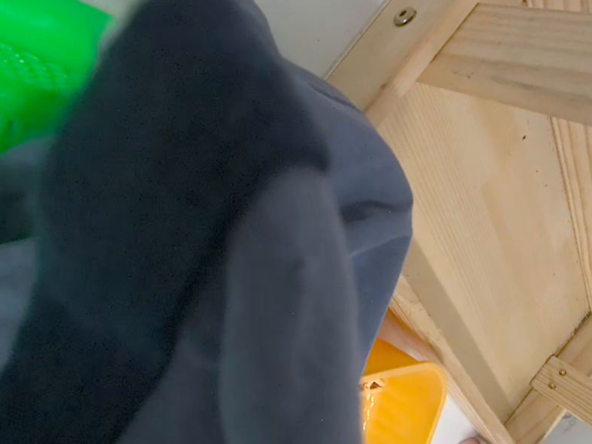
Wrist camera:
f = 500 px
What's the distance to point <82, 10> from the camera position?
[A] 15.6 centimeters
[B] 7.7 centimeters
A
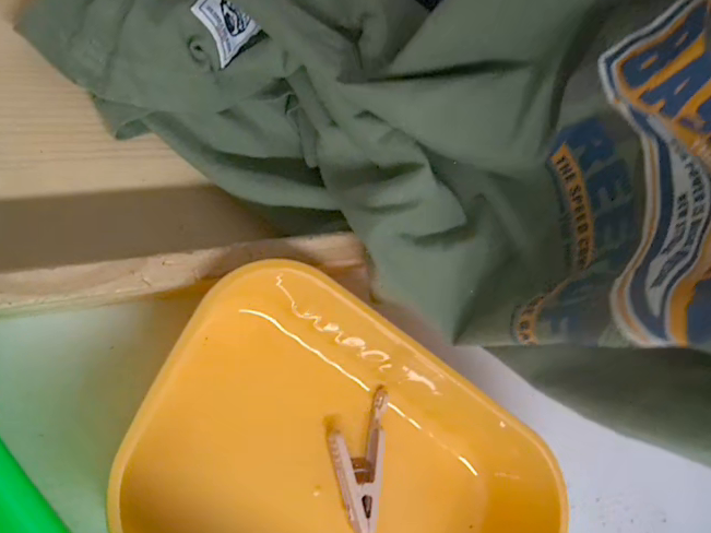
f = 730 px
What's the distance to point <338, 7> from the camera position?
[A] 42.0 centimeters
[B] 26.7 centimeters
A
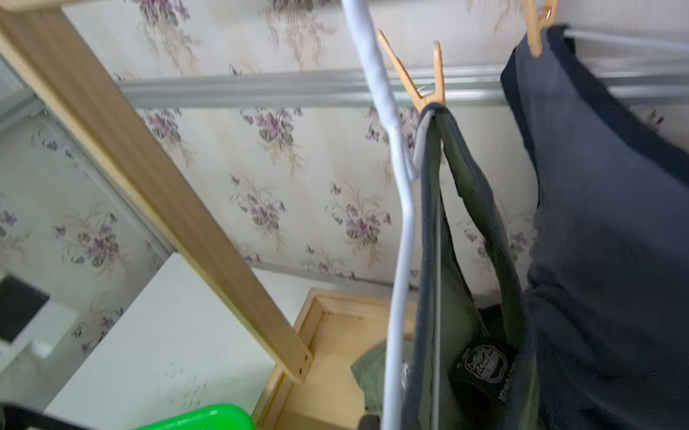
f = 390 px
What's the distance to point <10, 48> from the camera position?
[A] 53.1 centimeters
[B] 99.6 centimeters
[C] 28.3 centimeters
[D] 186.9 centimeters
C
